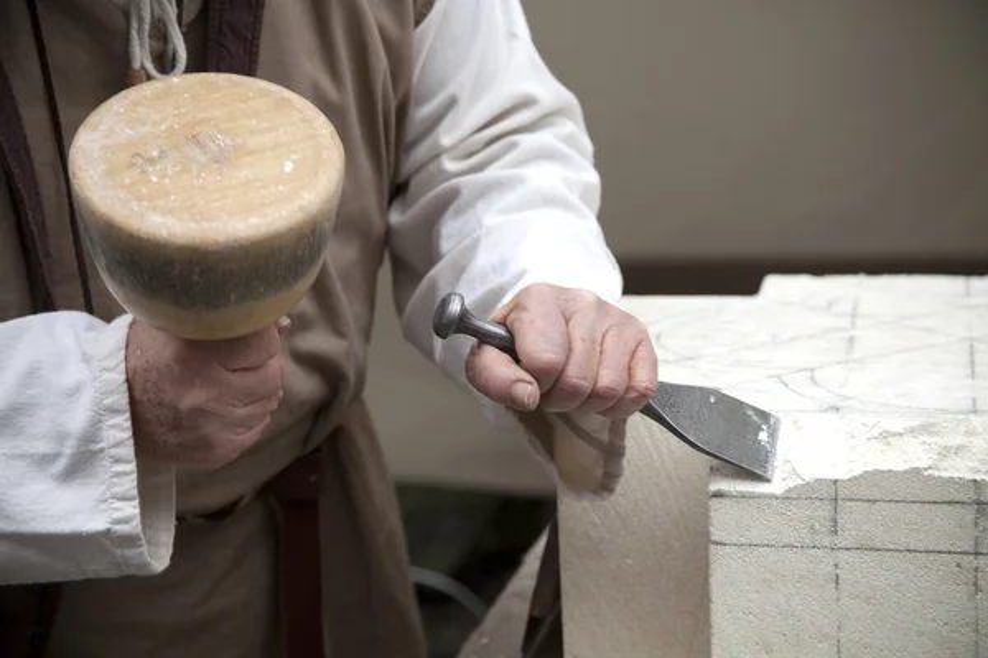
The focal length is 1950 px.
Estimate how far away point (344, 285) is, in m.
1.352
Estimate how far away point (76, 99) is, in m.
1.214
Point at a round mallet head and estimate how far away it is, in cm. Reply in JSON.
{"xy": [208, 199], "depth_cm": 95.3}
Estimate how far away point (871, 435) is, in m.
1.237
